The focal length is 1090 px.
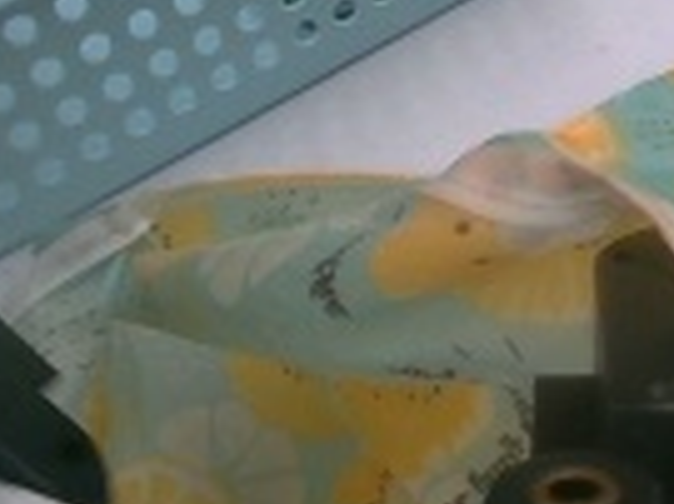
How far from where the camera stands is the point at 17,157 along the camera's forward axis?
34.5 cm

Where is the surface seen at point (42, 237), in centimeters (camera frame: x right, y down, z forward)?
(-8.7, -0.5, 36.6)

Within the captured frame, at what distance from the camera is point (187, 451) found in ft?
0.98

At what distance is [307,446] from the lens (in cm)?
29.0

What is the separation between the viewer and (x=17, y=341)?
0.526ft

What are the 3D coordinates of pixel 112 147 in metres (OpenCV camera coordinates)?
(-0.066, -0.032, 0.357)

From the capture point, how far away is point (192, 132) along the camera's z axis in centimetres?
36.8

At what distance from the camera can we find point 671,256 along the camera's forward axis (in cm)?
11.1

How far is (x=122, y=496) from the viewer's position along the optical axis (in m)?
0.30

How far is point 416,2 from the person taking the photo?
0.38 metres

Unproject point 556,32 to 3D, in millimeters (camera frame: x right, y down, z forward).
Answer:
(76, -76, 368)

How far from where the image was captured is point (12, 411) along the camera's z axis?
15.2 cm
